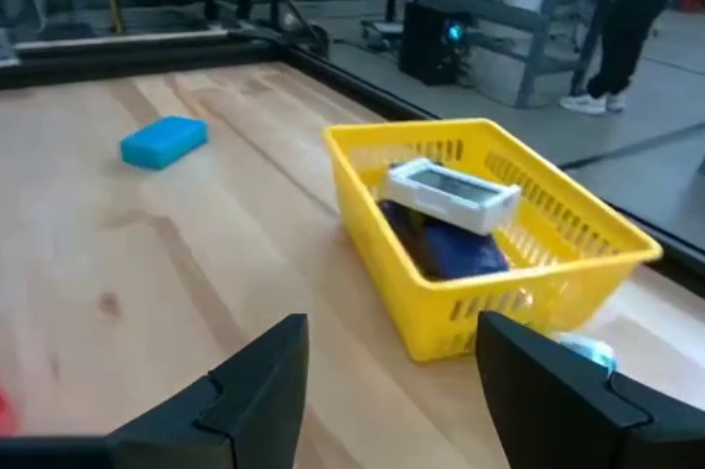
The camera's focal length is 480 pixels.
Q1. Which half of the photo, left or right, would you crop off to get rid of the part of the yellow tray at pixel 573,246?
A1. right

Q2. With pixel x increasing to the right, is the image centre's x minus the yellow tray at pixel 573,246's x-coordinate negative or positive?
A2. negative

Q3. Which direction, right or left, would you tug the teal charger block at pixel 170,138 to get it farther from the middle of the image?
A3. left

